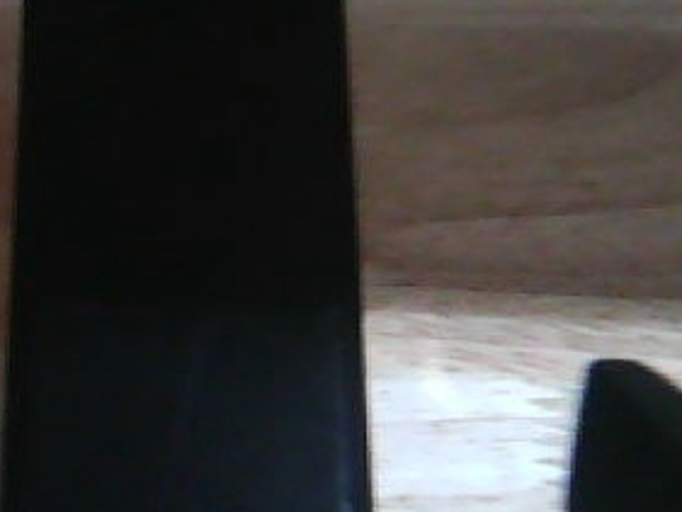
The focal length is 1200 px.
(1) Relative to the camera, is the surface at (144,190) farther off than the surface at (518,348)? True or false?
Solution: False.
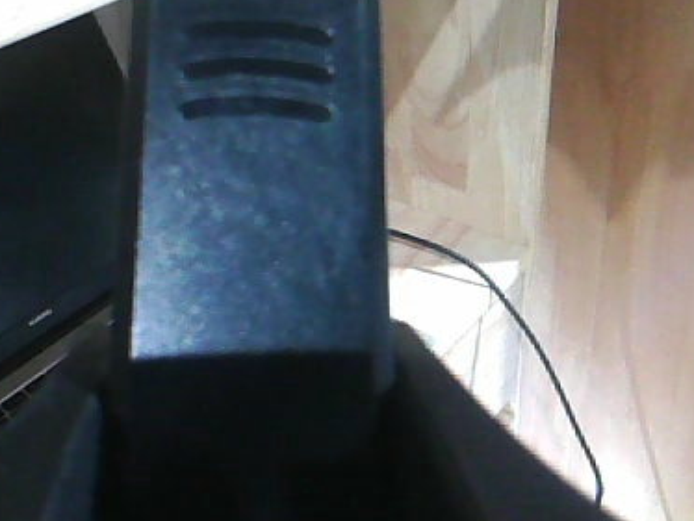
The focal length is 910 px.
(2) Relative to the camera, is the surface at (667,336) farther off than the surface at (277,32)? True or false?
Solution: True.
